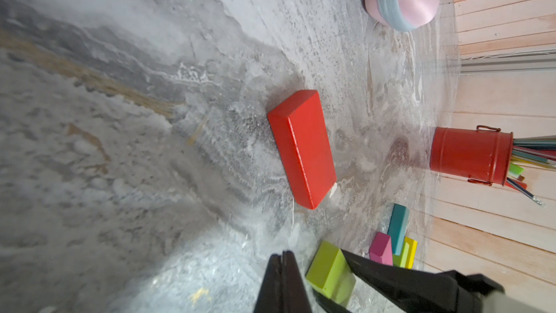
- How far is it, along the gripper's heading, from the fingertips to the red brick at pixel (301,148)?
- 3.8 cm.
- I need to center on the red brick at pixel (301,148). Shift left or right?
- Right.
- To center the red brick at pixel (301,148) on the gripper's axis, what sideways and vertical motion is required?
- 1.0 cm right, 2.9 cm up.
